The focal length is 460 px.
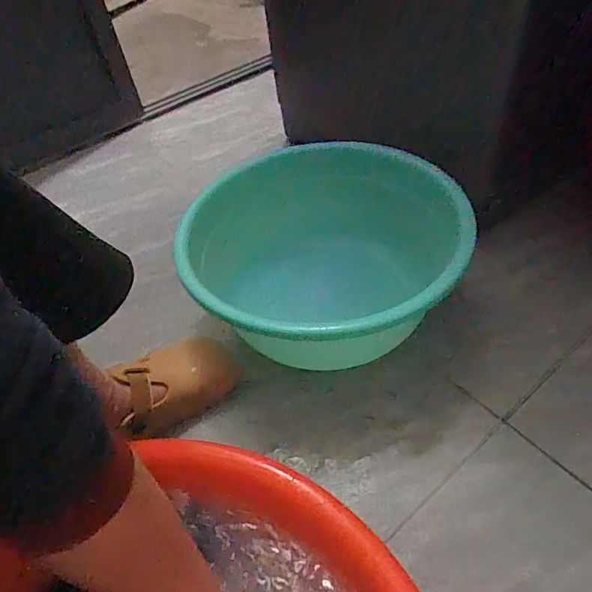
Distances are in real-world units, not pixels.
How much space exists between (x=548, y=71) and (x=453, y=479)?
479 mm

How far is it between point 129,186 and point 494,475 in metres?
0.801

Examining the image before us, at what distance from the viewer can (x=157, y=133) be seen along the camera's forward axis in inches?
40.36

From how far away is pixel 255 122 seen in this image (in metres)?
0.980

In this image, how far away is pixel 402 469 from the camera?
20.15 inches

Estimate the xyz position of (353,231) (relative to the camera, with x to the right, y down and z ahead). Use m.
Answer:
(0.088, -0.098, 0.701)

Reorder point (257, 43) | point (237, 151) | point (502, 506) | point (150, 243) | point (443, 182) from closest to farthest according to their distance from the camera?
point (502, 506)
point (443, 182)
point (150, 243)
point (237, 151)
point (257, 43)

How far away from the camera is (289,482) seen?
36.3 centimetres

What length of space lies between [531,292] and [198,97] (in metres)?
0.889

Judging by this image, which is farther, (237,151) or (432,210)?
(237,151)

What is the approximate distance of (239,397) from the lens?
1.859ft

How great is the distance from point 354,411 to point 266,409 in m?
0.107

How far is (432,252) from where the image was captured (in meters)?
0.661

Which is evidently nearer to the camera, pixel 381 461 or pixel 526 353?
pixel 381 461

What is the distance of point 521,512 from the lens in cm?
46.9

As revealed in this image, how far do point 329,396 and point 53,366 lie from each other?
1.240ft

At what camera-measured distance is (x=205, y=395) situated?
56.4 cm

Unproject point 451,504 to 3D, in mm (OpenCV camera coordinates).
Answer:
(163, 219, 481)

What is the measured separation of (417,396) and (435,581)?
198mm

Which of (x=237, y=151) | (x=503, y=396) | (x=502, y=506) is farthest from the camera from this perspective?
(x=237, y=151)

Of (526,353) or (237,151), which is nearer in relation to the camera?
(526,353)

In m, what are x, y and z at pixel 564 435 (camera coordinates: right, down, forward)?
(0.298, 0.155, 0.509)

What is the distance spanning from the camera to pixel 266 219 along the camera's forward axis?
71.3 centimetres
